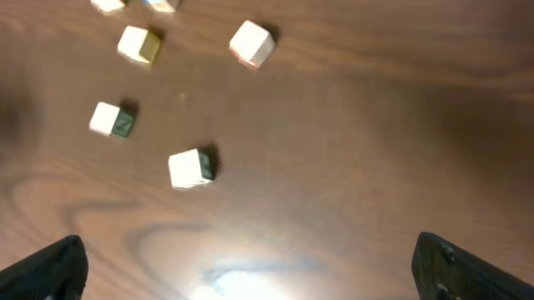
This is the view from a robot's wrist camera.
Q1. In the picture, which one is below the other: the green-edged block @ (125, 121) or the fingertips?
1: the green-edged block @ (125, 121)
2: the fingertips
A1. 2

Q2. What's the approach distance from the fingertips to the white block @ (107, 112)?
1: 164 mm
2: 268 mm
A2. 2

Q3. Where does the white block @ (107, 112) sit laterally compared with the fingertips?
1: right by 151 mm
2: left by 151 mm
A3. 2

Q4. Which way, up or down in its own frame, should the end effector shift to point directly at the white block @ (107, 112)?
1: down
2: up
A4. 1

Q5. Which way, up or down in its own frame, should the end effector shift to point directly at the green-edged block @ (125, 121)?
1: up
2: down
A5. 2

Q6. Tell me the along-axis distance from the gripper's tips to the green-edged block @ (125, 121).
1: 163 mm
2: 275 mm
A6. 2

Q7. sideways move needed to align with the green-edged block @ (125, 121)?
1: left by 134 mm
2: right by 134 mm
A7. 1

